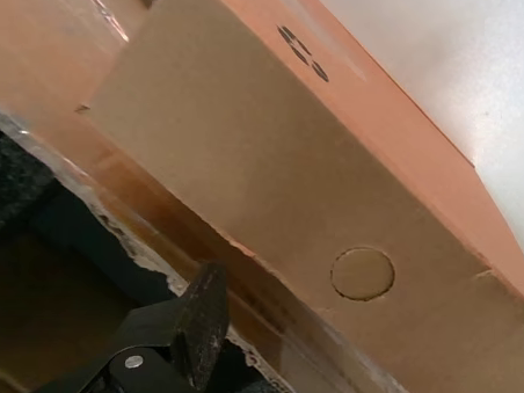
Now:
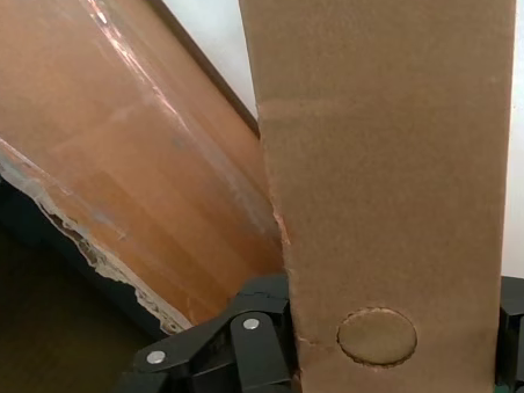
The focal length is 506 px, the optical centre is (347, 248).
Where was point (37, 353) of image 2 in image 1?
[68, 349]
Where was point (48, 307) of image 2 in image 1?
[77, 307]
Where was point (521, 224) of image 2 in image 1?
[511, 224]
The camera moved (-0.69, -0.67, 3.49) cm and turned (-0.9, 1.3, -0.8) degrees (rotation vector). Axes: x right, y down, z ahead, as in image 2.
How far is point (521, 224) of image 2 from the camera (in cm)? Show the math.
Match in image 1: (511, 224)
Lens distortion: small
Without the rotation = (511, 224) rotated by (0.9, -1.3, 0.8) degrees = (499, 218)
Parallax in x = 499 - 521 = -22 px
Pixels from centre = 499 - 347 = 152 px
Depth = (focal length * move right - pixels from centre * move ahead) / parallax = (506 * (-0.69) - 152 * 3.49) / (-22) = (-349.14 - 530.48) / (-22) = -879.62 / (-22) = 40.0 cm
